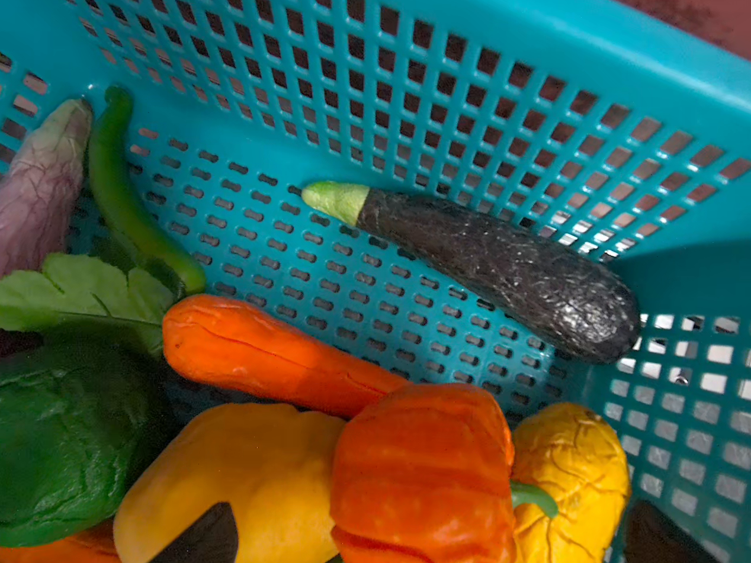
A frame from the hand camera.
In the wrist camera view, aligning the jaws with the teal basket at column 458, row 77 takes a move of 12 millimeters right and 89 millimeters up.
To center on the purple eggplant, the arm must translate left.
From the lens, the purple eggplant is about 168 millimeters away.
Along the tool axis, the teal basket sits beyond the tool tip by 84 millimeters.
To line the gripper up with the purple eggplant in its own frame, it must move 56 millimeters up.
